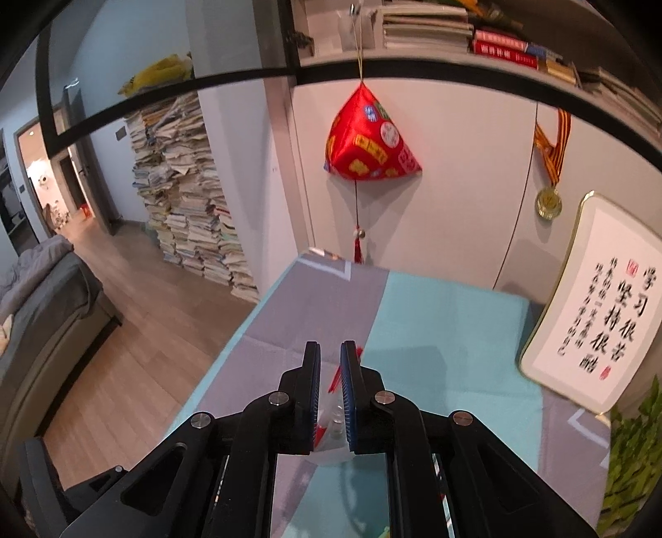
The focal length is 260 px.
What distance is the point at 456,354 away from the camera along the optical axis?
0.953ft

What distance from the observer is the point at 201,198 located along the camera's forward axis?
899 mm

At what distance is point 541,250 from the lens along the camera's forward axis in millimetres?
438

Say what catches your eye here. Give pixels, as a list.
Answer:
- red pen [335, 381]
- clear pen [337, 418]
- cup [331, 449]

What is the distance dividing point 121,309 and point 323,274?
1.525 metres

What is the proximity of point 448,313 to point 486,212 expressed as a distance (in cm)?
28.6

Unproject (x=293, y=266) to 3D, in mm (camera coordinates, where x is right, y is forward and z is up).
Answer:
(-64, 456, 29)

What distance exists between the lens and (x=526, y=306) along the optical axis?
32.2 cm

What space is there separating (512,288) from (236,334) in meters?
0.644

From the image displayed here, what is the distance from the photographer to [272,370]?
1.003 feet

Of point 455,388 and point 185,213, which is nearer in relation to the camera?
point 455,388

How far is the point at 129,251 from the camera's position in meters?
1.761

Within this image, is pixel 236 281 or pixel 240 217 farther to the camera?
pixel 236 281

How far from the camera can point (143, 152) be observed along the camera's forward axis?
2.852ft

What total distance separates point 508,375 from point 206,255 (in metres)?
1.271

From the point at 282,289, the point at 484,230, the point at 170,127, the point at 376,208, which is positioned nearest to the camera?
the point at 282,289

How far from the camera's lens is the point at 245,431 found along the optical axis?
0.063 m

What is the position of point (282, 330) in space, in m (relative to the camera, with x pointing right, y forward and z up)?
(-0.065, 0.351, -0.067)
